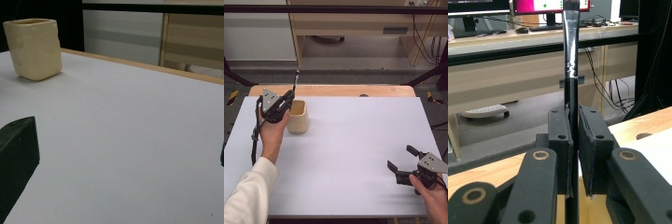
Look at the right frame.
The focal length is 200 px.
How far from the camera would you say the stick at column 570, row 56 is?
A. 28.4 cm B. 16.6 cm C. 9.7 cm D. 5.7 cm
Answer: C
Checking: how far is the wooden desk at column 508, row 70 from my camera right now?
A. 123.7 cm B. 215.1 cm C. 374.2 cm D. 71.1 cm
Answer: A
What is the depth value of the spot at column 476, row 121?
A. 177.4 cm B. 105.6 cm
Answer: A
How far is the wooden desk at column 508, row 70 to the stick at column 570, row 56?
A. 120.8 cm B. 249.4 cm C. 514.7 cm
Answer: A
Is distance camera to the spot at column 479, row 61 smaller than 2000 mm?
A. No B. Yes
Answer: B
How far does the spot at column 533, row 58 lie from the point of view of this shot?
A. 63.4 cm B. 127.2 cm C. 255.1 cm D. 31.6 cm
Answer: B
